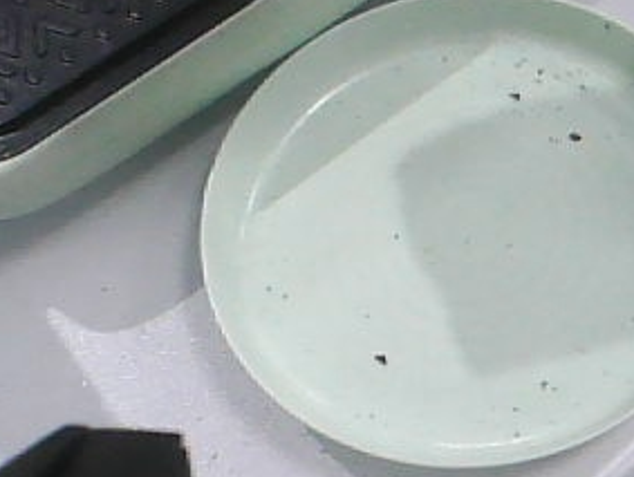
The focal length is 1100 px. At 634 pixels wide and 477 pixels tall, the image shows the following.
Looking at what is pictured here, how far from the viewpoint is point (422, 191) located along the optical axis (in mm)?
396

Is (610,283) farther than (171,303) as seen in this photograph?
No

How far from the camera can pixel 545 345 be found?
14.10 inches

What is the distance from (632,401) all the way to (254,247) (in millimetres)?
143

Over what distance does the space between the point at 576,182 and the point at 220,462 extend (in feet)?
0.513

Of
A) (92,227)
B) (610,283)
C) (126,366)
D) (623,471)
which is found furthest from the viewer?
(92,227)

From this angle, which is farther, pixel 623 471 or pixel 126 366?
pixel 126 366

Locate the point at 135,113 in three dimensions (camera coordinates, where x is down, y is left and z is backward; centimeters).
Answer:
(-4.2, 6.0, -38.1)

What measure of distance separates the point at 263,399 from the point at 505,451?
3.38 inches

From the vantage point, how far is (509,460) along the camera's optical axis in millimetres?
336

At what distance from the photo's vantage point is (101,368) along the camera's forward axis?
39.4cm

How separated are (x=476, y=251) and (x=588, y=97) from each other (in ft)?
0.248

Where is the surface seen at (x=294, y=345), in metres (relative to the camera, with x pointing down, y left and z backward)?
(0.037, 0.007, -0.376)

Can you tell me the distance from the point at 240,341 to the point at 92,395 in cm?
5.9

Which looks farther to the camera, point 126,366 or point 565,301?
point 126,366

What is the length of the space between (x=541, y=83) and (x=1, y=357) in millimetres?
218

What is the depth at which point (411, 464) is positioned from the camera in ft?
1.169

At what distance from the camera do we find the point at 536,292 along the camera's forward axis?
36.8 cm

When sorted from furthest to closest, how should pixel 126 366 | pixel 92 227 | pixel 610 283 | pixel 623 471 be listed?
pixel 92 227, pixel 126 366, pixel 610 283, pixel 623 471

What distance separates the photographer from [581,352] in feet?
1.162

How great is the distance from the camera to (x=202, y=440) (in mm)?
374

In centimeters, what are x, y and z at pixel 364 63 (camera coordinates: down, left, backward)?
(-6.6, -1.8, -42.0)

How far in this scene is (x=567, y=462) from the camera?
34.5 cm
